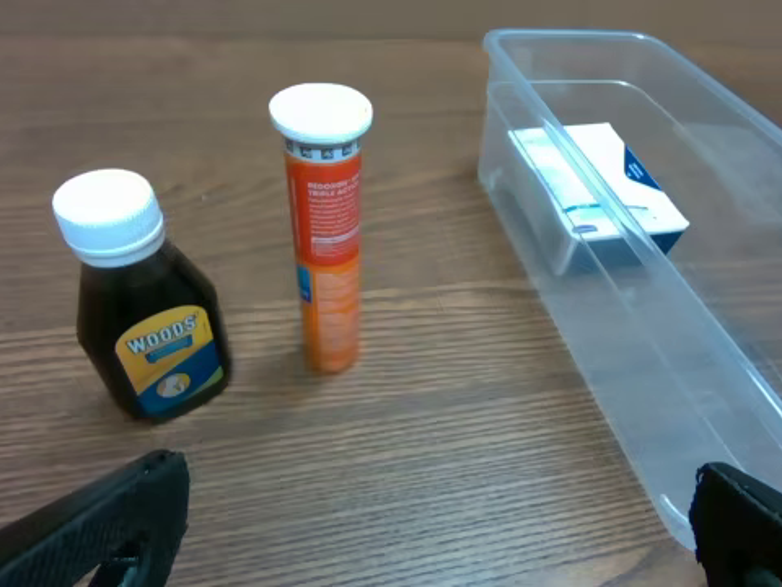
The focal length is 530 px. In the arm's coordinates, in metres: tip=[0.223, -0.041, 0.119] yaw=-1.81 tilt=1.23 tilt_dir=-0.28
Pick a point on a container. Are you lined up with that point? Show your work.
Container: pixel (667, 315)
Spot straight below the gripper: below the image
Error right in the image ≈ 0.093 m
Error up in the image ≈ 0.094 m
Image right, in the arm's axes = (cos(yaw), sin(yaw)) = (cos(-1.81), sin(-1.81)) = (-0.237, -0.972)
Image up, in the arm's axes = (-sin(yaw), cos(yaw)) = (0.972, -0.237)
Move = error right × image right + error up × image up = 0.093 × (-0.237, -0.972) + 0.094 × (0.972, -0.237) = (0.069, -0.113) m
New position = tip + move = (0.223, -0.041) + (0.069, -0.113) = (0.292, -0.154) m
Distance to move = √(0.069² + (-0.113)²) = 0.132 m
Lined up (within 0.02 m)? 0.132 ≥ 0.02, so no
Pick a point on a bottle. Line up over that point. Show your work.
Bottle: pixel (152, 335)
Spot straight below the gripper: below the image
Error right in the image ≈ -0.100 m
Error up in the image ≈ 0.085 m
Image right, in the arm's axes = (cos(yaw), sin(yaw)) = (cos(-1.81), sin(-1.81)) = (-0.237, -0.972)
Image up, in the arm's axes = (-sin(yaw), cos(yaw)) = (0.972, -0.237)
Move = error right × image right + error up × image up = -0.100 × (-0.237, -0.972) + 0.085 × (0.972, -0.237) = (0.106, 0.077) m
New position = tip + move = (0.223, -0.041) + (0.106, 0.077) = (0.329, 0.036) m
Distance to move = √(0.106² + 0.077²) = 0.131 m
Lined up before the move (within 0.02 m)? 0.131 ≥ 0.02, so no
